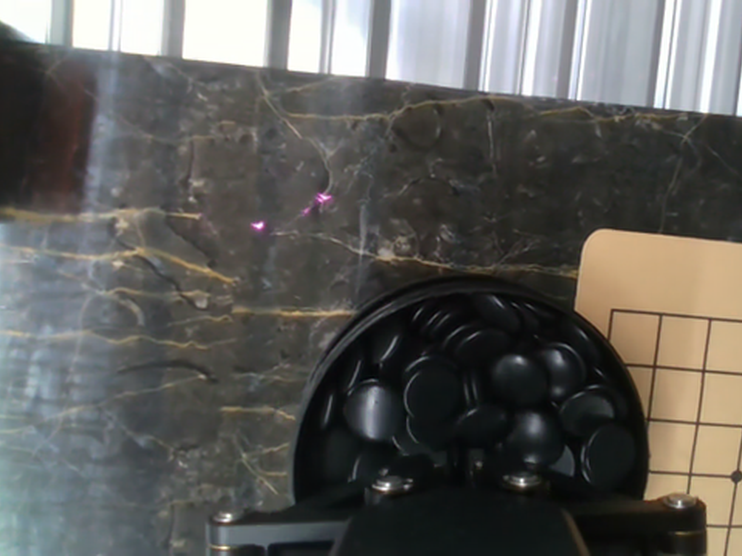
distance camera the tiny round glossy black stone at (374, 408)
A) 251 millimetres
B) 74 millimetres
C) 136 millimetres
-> A
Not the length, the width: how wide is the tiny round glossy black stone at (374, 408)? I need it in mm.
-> 21 millimetres
